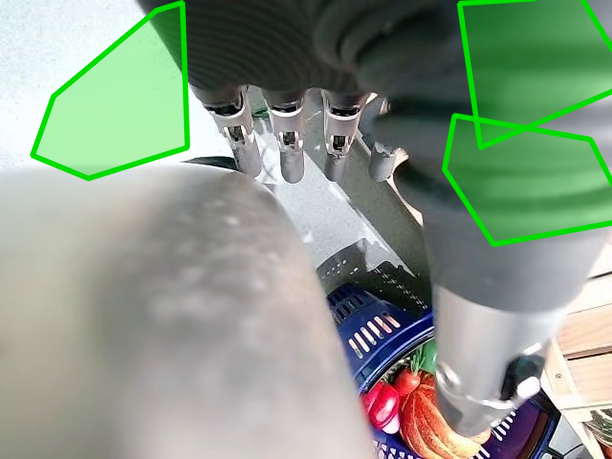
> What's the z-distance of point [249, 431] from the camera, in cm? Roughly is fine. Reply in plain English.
Approximately 11 centimetres.
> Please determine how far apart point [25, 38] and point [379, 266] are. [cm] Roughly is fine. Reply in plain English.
Close to 84 centimetres.
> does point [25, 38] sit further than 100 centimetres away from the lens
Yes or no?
No
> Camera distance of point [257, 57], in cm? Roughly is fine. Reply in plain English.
Depth: 6 centimetres.
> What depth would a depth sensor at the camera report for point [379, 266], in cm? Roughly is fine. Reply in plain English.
Point [379, 266] sits about 79 centimetres away.
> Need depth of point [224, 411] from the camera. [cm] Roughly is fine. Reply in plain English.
Its depth is about 11 centimetres.
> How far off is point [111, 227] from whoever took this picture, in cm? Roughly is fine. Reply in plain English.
I'd estimate 14 centimetres.
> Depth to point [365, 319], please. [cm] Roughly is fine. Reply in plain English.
52 centimetres, roughly.
